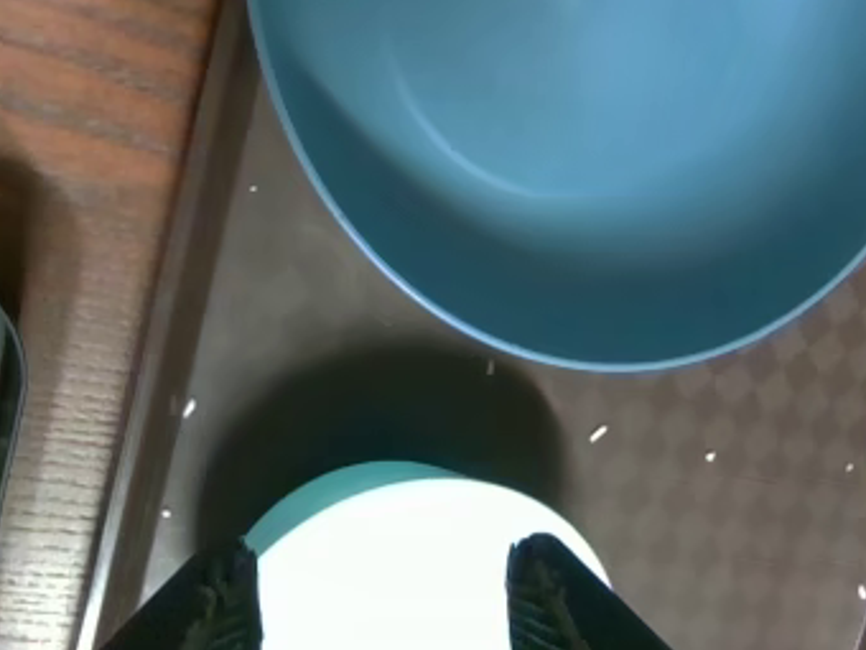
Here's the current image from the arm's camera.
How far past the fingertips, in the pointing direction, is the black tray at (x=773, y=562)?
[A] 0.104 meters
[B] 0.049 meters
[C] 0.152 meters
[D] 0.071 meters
[C] 0.152 meters
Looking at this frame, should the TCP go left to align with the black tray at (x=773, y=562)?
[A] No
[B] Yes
[A] No
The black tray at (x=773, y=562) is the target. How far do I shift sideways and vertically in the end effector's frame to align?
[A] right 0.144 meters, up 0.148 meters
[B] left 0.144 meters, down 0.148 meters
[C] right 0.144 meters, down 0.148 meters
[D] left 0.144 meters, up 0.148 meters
[C] right 0.144 meters, down 0.148 meters
